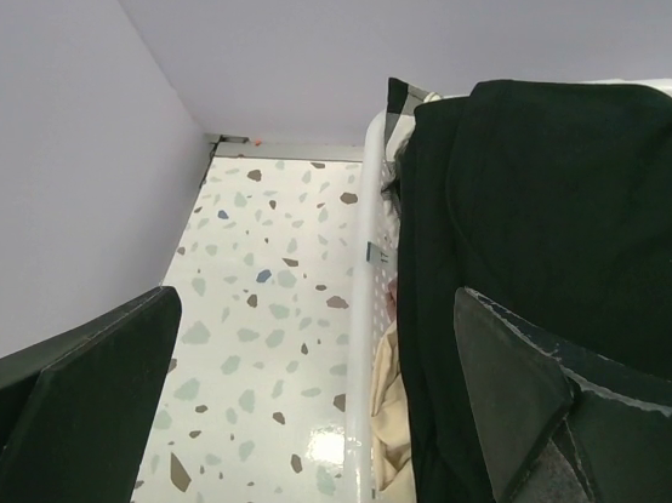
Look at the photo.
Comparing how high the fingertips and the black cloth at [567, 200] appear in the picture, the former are lower.
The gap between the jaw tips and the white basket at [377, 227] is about 19.3 centimetres.
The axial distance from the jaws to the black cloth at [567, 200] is 10.2 centimetres.
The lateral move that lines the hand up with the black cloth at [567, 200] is 13.5 centimetres to the right.
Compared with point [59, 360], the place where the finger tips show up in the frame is higher.
